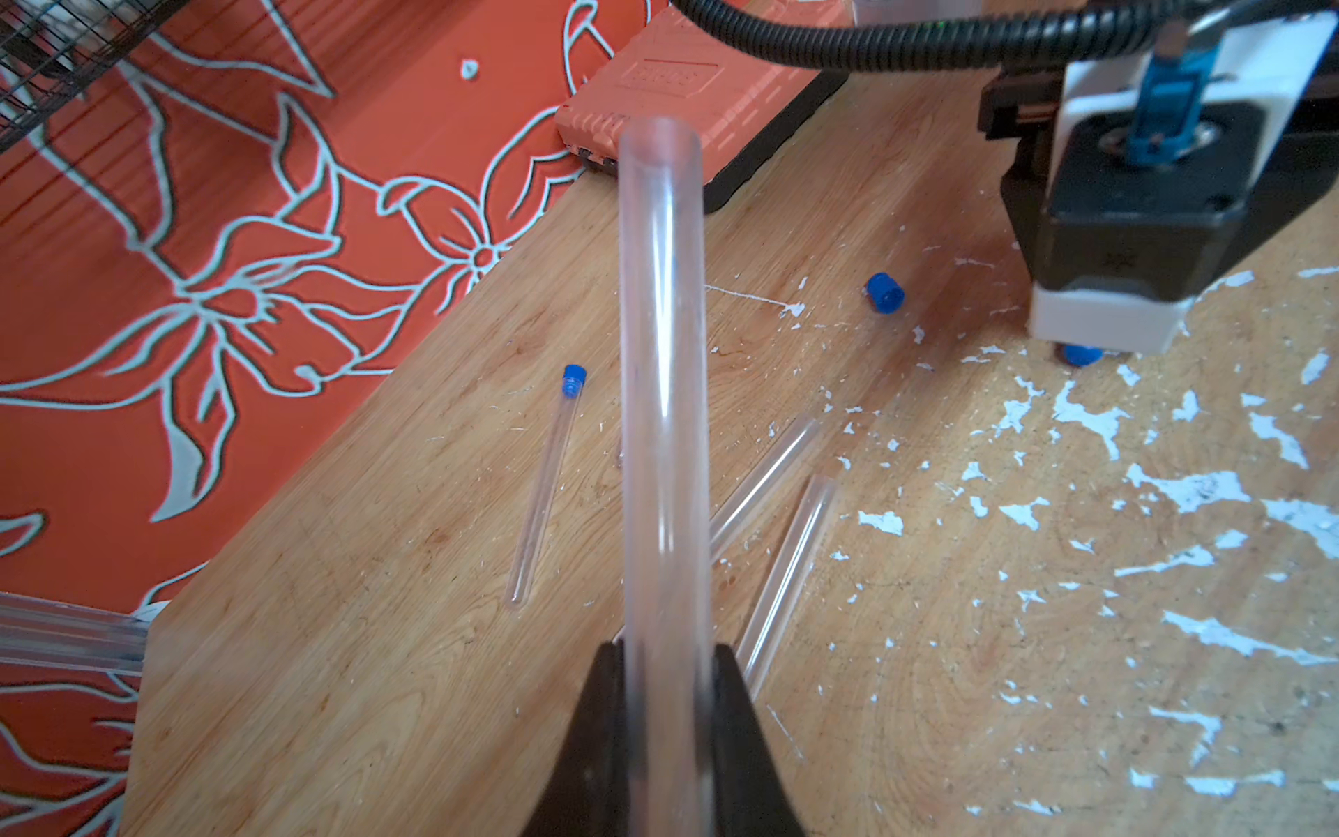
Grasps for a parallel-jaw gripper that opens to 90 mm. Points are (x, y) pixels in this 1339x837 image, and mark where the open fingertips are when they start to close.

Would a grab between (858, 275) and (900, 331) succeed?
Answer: Yes

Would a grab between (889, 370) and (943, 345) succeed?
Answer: No

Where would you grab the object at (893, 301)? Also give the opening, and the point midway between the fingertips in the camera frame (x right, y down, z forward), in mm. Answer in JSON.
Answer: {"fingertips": [[854, 313], [917, 282]], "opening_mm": 37, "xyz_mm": [121, -58, 273]}

